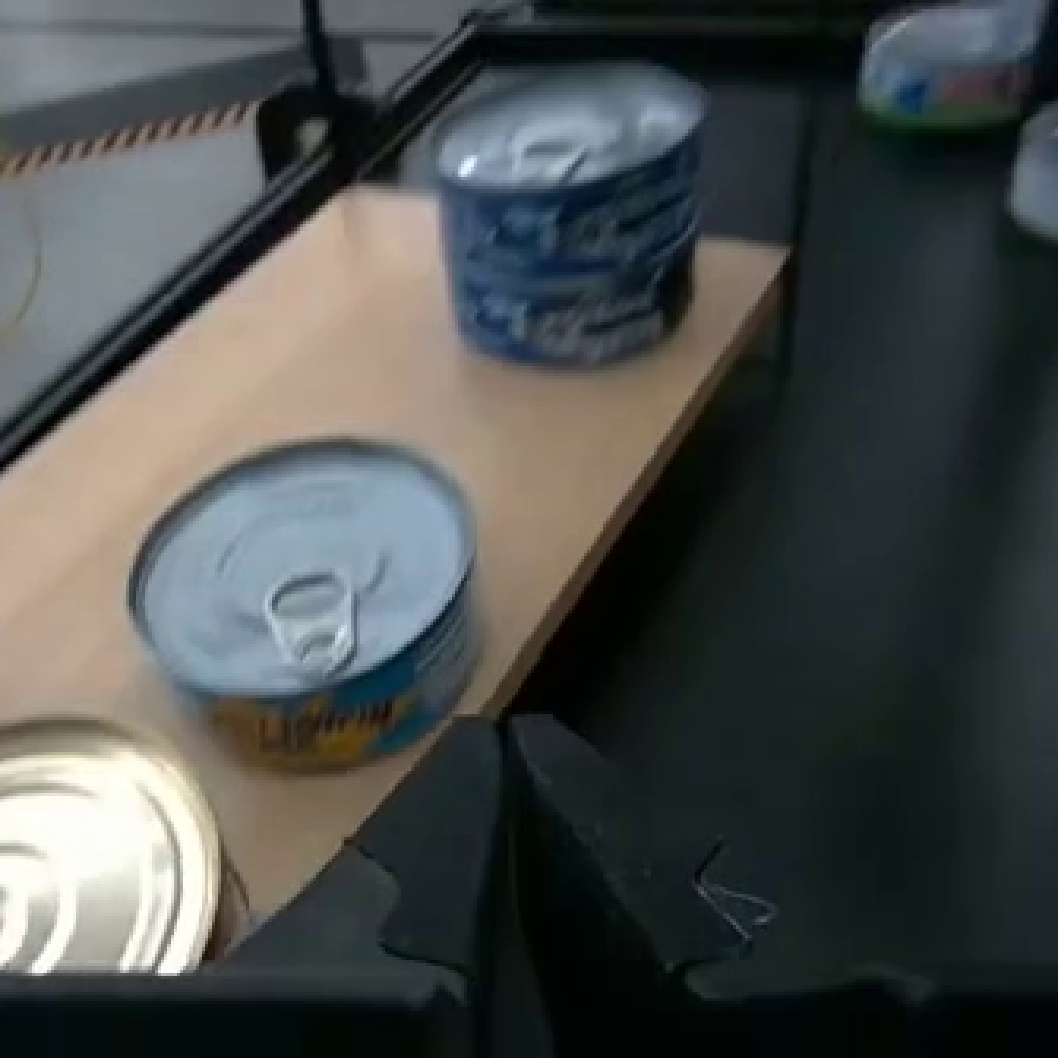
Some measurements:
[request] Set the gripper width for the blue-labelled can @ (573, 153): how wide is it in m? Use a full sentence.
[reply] To grasp the blue-labelled can @ (573, 153), the gripper must open about 0.077 meters.
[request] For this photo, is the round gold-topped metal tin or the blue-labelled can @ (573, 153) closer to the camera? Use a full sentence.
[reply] Of the round gold-topped metal tin and the blue-labelled can @ (573, 153), the camera is closer to the round gold-topped metal tin.
